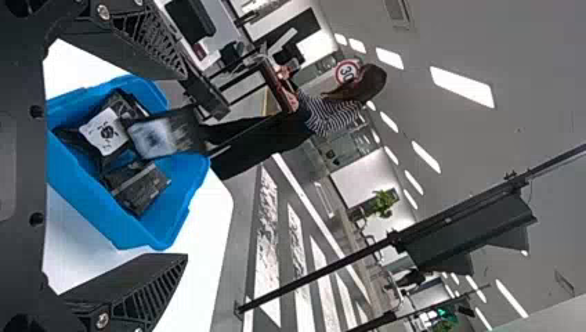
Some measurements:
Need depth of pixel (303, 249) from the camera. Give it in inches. 157.9 inches
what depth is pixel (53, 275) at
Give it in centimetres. 33.8 centimetres
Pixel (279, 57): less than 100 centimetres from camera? no
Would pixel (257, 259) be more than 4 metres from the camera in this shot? no
